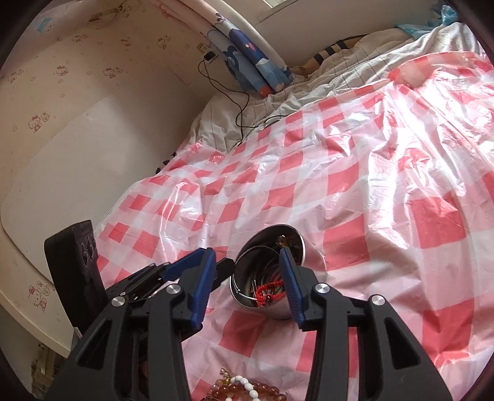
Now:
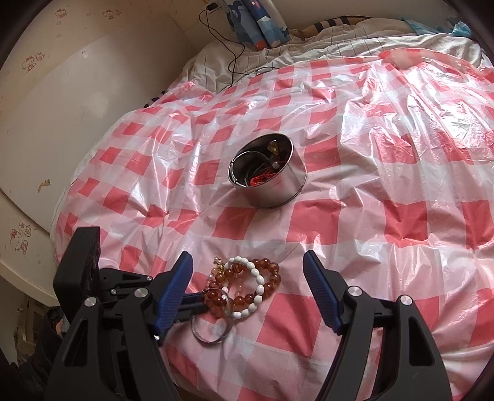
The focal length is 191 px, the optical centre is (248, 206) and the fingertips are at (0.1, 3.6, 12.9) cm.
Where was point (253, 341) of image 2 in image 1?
out of view
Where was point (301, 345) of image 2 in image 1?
out of view
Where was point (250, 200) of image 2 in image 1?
[257, 312]
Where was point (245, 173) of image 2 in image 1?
[252, 274]
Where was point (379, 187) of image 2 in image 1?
[420, 295]
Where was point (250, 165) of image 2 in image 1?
[258, 262]
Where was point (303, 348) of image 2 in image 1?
out of view
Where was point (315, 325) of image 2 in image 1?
out of view
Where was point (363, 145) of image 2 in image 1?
[398, 226]
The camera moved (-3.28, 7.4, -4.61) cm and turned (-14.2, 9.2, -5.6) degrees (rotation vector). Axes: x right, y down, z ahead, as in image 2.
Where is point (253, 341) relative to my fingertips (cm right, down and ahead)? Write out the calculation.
Same point in image 1: out of view, so can't triangulate
Depth by eye ~ 14.5 cm
Right of the camera ~ 0.5 cm
Down from the camera ~ 12.6 cm
Offset = (right, down, depth) - fingertips = (0.5, 12.6, 14.5) - (0.1, 3.6, 12.9) = (0.4, 9.0, 1.6) cm
Between the fingers? no
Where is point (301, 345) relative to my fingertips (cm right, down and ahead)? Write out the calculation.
Same point in image 1: out of view, so can't triangulate
Depth by eye ~ 12.3 cm
Right of the camera ~ 4.4 cm
Down from the camera ~ 11.6 cm
Offset = (right, down, depth) - fingertips = (4.4, 11.6, 12.3) - (0.1, 3.6, 12.9) = (4.3, 8.0, -0.6) cm
Between the fingers? no
